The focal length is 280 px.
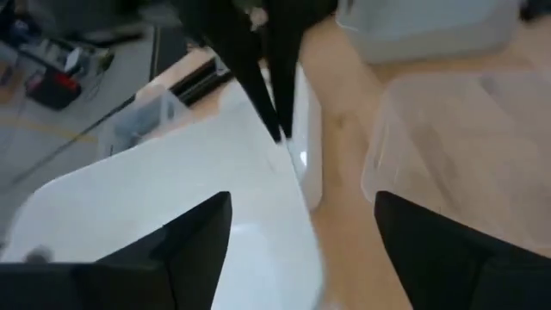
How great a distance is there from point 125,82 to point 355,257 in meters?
3.218

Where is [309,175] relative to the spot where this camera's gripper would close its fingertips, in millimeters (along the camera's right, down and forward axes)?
(28, 2, 233)

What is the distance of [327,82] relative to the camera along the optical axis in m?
0.439

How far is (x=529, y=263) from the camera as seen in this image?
0.055 meters

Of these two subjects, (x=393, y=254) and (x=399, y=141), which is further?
(x=399, y=141)

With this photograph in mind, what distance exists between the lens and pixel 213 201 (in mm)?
96

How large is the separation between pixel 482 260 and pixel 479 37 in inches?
14.16

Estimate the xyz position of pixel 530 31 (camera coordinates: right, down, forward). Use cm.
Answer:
(28.7, -14.4, 31.4)

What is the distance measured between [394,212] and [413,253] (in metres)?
0.014

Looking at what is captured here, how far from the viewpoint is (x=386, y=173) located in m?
0.333

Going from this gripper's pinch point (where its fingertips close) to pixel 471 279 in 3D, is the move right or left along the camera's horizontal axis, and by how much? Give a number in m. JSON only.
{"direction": "right", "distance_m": 0.032}

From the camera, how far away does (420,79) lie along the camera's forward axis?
1.178 feet

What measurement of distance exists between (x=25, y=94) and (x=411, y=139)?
4879 mm

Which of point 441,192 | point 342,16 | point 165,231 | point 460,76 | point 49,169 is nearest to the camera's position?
point 165,231

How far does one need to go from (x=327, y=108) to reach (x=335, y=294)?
0.829 ft

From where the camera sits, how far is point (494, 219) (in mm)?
263

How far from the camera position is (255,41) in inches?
5.85

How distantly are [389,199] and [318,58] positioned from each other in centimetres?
41.6

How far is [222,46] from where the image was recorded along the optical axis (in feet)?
0.457

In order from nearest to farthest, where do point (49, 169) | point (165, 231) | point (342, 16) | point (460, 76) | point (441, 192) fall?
point (165, 231) → point (441, 192) → point (460, 76) → point (342, 16) → point (49, 169)

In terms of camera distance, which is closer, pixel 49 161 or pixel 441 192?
pixel 441 192

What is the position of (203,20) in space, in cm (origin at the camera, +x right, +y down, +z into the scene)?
(-3.6, -6.6, 13.3)

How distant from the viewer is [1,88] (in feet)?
11.910

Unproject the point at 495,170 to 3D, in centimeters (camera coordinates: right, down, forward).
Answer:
(21.9, 1.3, 27.8)

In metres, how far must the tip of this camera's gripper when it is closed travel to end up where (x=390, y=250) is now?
0.034

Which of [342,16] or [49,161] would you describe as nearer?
[342,16]

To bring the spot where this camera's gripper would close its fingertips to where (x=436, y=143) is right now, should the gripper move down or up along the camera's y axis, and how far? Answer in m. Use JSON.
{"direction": "up", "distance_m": 0.036}
